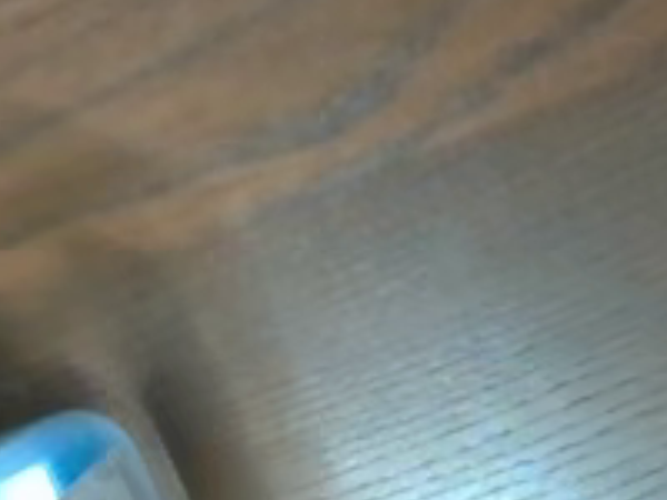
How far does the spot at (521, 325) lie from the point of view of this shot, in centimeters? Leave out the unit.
29.8
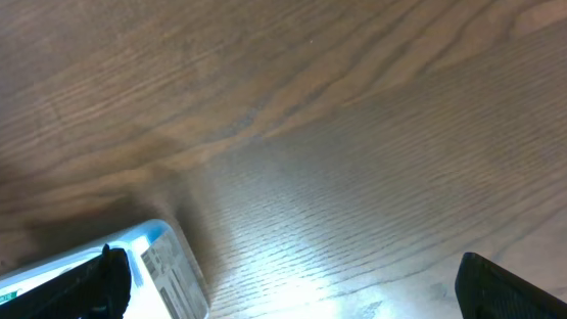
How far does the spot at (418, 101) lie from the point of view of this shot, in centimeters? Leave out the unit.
27.5
